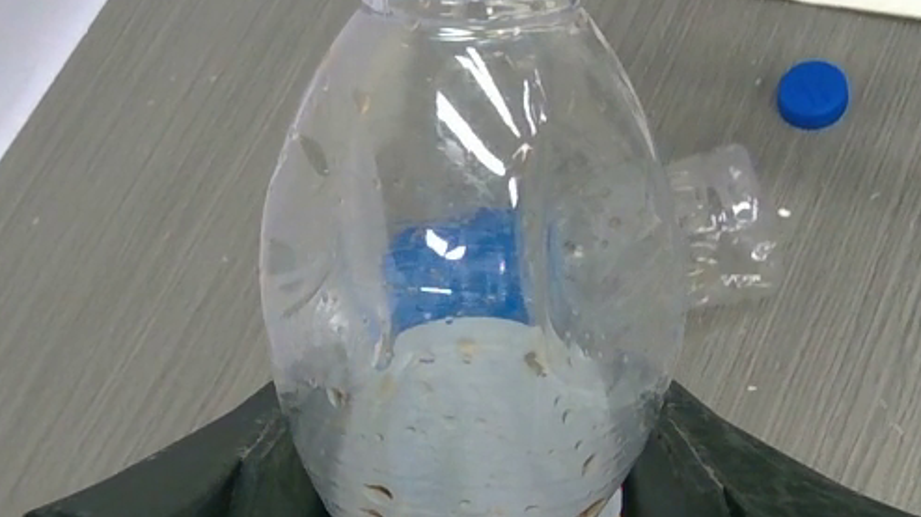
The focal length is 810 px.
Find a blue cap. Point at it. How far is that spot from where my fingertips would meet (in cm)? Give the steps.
Where the fingertips would meet: at (472, 368), depth ≈ 14.9 cm
Blue cap: at (811, 94), depth ≈ 36.4 cm
Forward = object depth - fingertip depth = 36.4 - 14.9 = 21.5 cm
Right of the fingertips ≈ 14.9 cm
Down from the fingertips ≈ -9.7 cm
Straight-line distance = sqrt(forward^2 + right^2 + down^2) = sqrt(21.5^2 + 14.9^2 + (-9.7)^2) = 27.9 cm
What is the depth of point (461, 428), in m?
0.090
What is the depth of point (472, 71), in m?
0.084
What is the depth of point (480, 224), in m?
0.085
